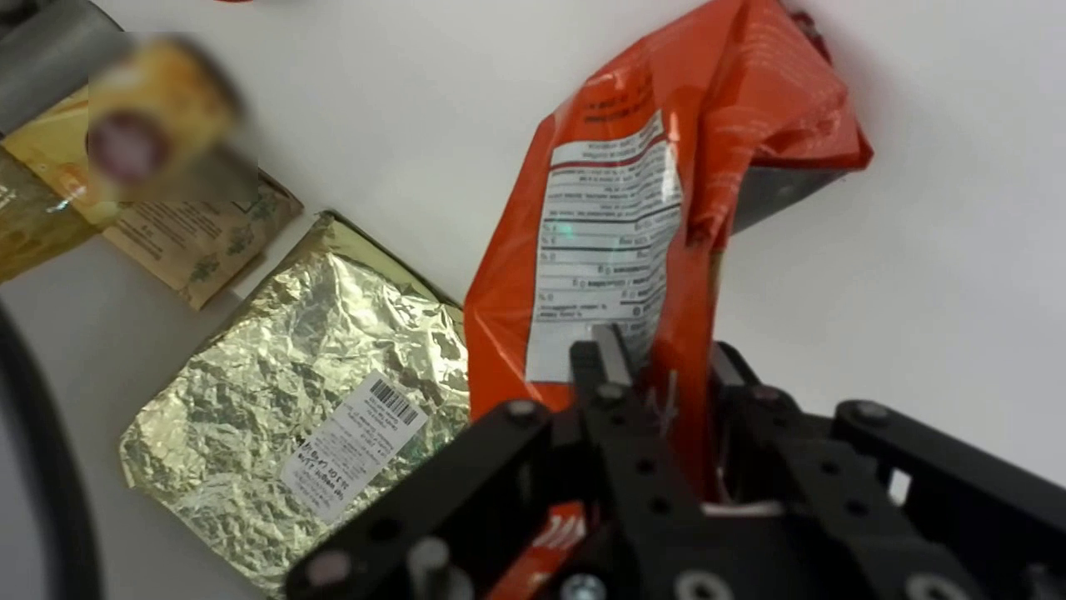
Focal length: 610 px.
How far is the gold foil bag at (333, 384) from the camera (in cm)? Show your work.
Real span ≈ 25.2 cm
Endpoints: (196, 534), (425, 285)
Span in the image = sqrt((425 - 196)^2 + (534 - 285)^2) = 338 px
Distance = focal length * real span / span in the image = 610 * 25.2 / 338 = 45.5 cm
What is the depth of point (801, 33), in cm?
16.5
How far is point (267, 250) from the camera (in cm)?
56.8
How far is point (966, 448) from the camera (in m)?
0.111
